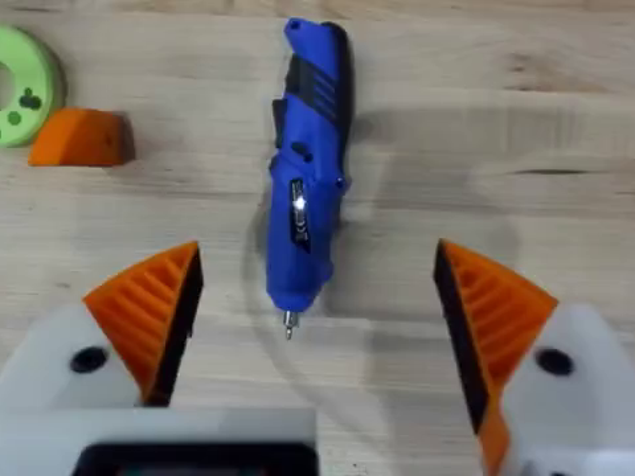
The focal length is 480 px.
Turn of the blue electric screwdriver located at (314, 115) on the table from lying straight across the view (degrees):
87 degrees
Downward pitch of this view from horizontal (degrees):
82 degrees
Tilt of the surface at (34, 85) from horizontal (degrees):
1 degree
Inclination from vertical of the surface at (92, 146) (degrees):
1 degree
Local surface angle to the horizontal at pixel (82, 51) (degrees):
0 degrees
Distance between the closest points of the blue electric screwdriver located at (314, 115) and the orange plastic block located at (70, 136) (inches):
4.4 in
